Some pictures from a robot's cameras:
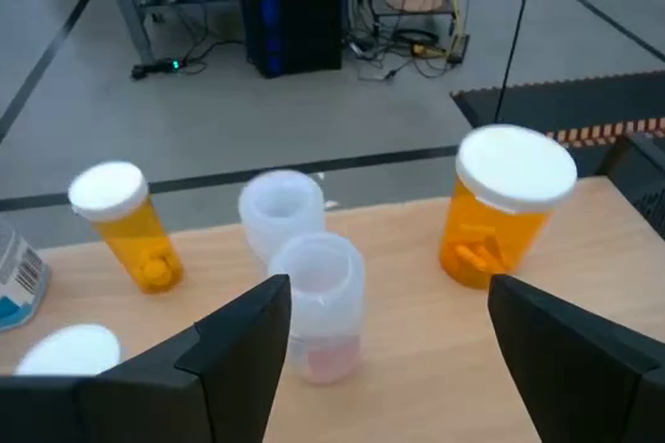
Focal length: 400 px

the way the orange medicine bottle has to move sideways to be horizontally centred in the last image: left.
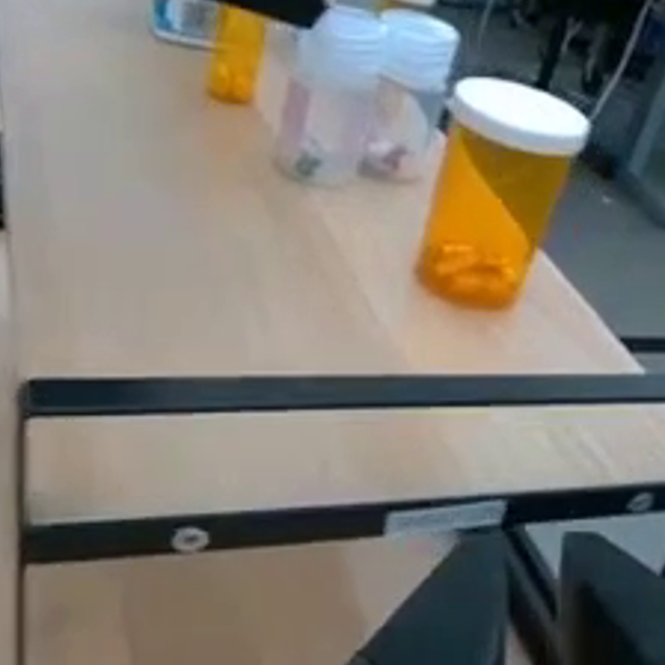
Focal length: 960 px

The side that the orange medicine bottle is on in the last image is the right.
